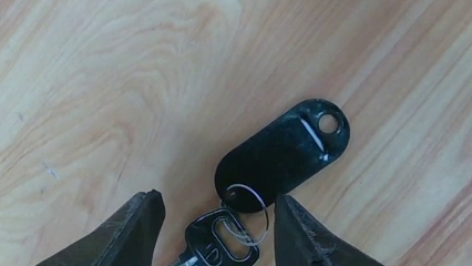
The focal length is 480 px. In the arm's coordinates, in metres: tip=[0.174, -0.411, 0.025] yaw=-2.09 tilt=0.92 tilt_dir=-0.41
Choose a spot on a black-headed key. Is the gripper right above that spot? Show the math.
Black-headed key: at (217, 252)
Going straight down, the gripper lands at: (216, 200)
Gap right in the picture ≈ 0.000 m
Gap up in the picture ≈ -0.017 m
Picture right, in the arm's axes = (cos(yaw), sin(yaw)) = (cos(-2.09), sin(-2.09)) = (-0.496, -0.868)
Picture up, in the arm's axes = (-sin(yaw), cos(yaw)) = (0.868, -0.496)
Move = gap right × picture right + gap up × picture up = 0.000 × (-0.496, -0.868) + (-0.017) × (0.868, -0.496) = (-0.015, 0.008) m
New position = tip + move = (0.174, -0.411) + (-0.015, 0.008) = (0.159, -0.403) m
Distance to move = √((-0.015)² + 0.008²) = 0.017 m
Lined up (within 0.02 m)? 0.017 < 0.02, so yes
